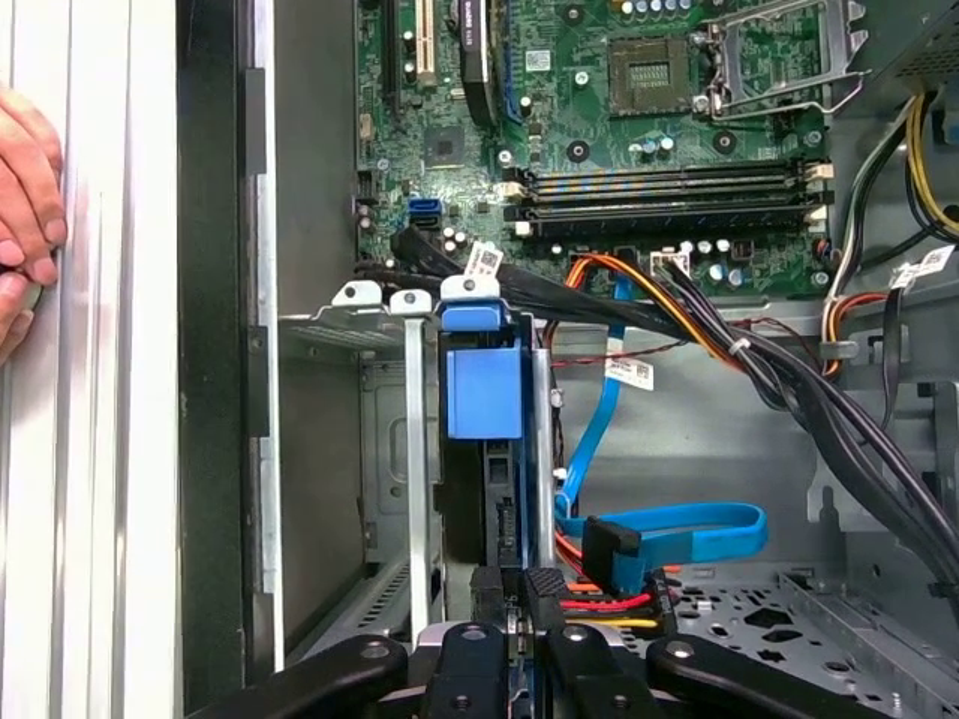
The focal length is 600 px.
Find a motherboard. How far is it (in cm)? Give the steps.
Location: (555, 131)
Edge pixels: (358, 149), (827, 149)
Size in pixels = 827 − 358 = 469 px
Physical size ≈ 24.8 cm
Depth = focal length × physical size ÷ size in pixels = 600 × 24.8 ÷ 469 = 31.7 cm
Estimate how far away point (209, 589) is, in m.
0.166
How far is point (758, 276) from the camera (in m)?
0.305
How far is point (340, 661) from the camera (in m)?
0.101
